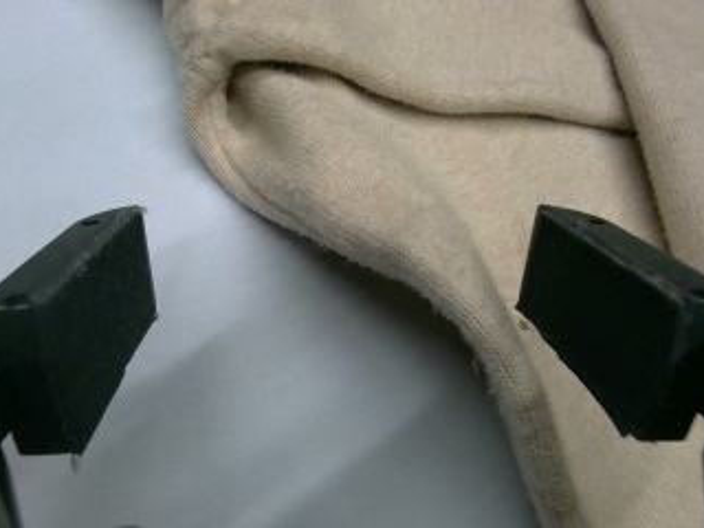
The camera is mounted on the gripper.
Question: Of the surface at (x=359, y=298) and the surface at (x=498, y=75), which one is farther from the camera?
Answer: the surface at (x=498, y=75)

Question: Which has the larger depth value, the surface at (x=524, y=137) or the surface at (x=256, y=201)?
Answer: the surface at (x=524, y=137)

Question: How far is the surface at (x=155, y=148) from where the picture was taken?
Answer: about 14.2 cm

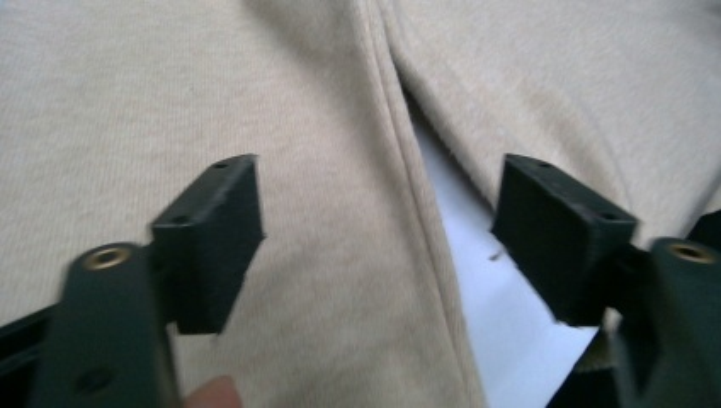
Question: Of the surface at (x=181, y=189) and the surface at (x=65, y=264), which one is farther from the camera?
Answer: the surface at (x=181, y=189)

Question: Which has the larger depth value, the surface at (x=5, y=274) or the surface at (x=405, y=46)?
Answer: the surface at (x=405, y=46)

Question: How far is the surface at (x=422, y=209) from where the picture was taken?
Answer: about 13.9 cm

